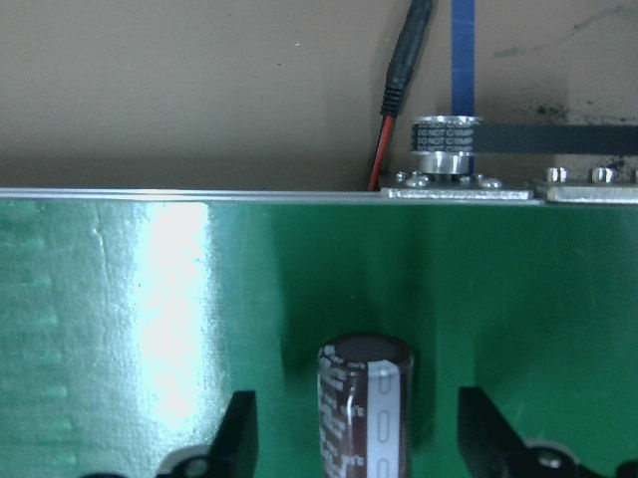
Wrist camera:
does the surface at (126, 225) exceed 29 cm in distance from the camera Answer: No.
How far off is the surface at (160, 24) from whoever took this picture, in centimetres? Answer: 21.1 cm.
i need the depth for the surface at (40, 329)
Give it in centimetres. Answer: 17.4 cm.
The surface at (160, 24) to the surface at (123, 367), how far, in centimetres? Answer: 15.2 cm.
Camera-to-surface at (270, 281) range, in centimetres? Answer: 16.3 cm.
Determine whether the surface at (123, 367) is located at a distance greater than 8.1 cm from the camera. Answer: Yes.
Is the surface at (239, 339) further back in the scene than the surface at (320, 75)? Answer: No.
